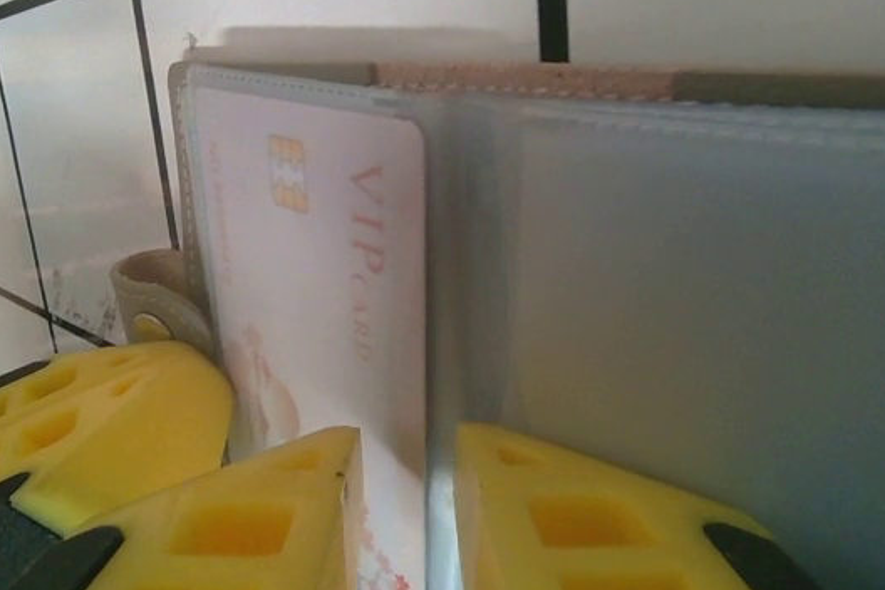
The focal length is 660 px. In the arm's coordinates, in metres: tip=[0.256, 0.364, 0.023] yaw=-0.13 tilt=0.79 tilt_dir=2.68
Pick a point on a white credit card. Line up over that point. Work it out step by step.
White credit card: at (309, 218)
Where the gripper would land: (413, 456)
Offset right in the picture ≈ -0.018 m
Offset up in the picture ≈ 0.033 m
Picture right, in the arm's axes = (cos(yaw), sin(yaw)) = (cos(-0.13), sin(-0.13)) = (0.992, -0.130)
Picture up, in the arm's axes = (-sin(yaw), cos(yaw)) = (0.130, 0.992)
Move = offset right × picture right + offset up × picture up = -0.018 × (0.992, -0.130) + 0.033 × (0.130, 0.992) = (-0.014, 0.035) m
Target = tip + move = (0.256, 0.364) + (-0.014, 0.035) = (0.242, 0.399) m
Length of the move = √((-0.014)² + 0.035²) = 0.038 m
Lined up to begin with (within 0.02 m)? 0.038 ≥ 0.02, so no
